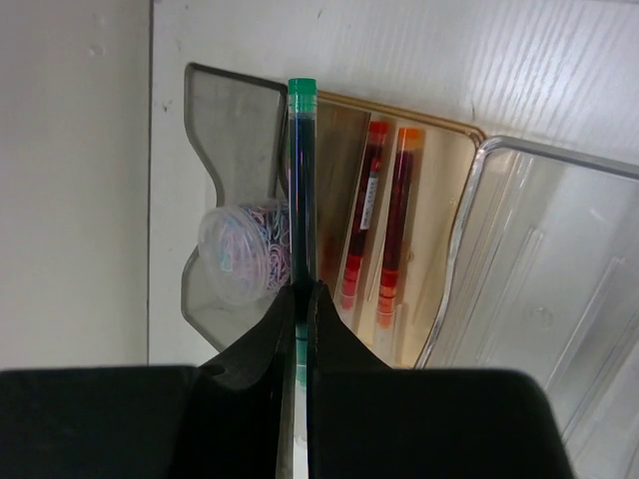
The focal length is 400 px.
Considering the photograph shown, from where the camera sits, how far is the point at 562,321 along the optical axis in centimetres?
17.7

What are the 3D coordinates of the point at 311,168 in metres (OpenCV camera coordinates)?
(-0.003, -0.024, 0.129)

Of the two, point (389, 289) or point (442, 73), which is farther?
point (389, 289)

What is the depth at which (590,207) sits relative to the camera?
0.527ft

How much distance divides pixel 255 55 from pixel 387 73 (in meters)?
0.100

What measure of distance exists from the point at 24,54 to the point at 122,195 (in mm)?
142

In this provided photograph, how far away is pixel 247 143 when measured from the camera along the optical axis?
9.70 inches

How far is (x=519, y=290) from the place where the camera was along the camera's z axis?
0.186 metres

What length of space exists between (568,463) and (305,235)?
10.9cm

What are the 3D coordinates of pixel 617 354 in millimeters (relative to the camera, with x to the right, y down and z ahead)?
(127, 48, 167)

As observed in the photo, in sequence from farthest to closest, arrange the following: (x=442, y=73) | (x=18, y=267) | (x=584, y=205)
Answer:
(x=18, y=267), (x=442, y=73), (x=584, y=205)

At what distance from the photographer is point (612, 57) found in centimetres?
14.5

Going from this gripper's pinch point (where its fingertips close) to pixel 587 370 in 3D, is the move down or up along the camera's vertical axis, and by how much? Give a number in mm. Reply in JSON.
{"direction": "down", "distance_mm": 39}

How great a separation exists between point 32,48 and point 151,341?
31.3cm

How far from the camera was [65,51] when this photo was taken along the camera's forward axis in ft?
1.000

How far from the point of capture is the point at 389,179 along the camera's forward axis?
0.691ft

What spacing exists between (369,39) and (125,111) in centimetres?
25.9

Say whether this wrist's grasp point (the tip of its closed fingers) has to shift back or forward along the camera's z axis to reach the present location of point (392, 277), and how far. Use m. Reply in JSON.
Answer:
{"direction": "forward", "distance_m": 0.072}

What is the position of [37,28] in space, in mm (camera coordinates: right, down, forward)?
(-208, -157, 286)

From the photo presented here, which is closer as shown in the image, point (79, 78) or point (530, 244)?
point (530, 244)

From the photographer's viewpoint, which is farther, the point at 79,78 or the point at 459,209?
the point at 79,78

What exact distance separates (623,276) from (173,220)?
33.4cm

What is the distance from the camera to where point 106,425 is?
1.22 inches

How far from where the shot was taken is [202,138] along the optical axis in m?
0.224

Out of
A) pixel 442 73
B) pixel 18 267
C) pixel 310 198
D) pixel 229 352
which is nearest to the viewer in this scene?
pixel 229 352

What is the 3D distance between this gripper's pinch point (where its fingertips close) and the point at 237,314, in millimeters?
98

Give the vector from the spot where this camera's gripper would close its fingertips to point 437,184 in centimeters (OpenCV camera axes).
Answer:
(6.4, -4.8, 4.9)
